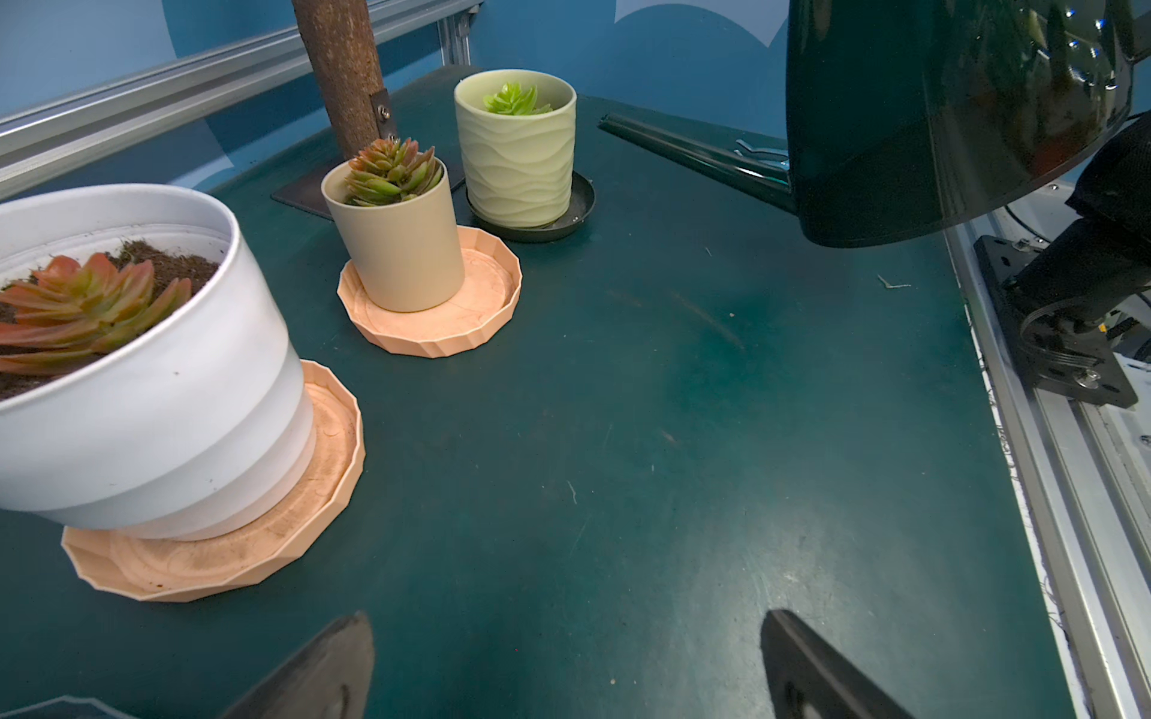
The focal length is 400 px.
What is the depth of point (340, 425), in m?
0.244
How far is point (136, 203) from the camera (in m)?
0.181
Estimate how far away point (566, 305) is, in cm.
34.1
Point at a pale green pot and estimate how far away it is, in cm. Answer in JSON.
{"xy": [517, 156], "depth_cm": 33.6}
